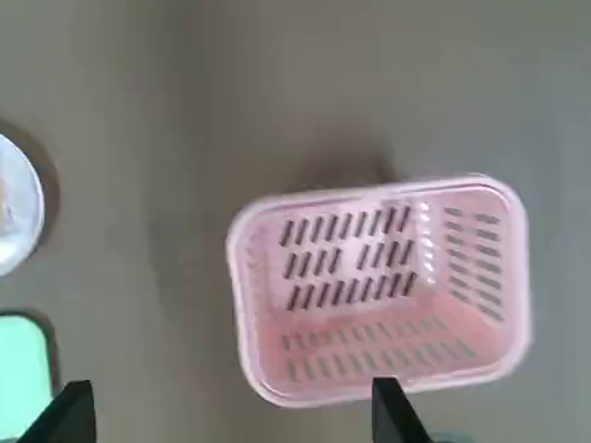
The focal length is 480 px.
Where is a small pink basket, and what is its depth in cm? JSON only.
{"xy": [390, 280], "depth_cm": 59.8}
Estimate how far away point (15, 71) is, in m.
0.554
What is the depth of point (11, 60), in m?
0.553
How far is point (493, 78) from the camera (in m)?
0.573
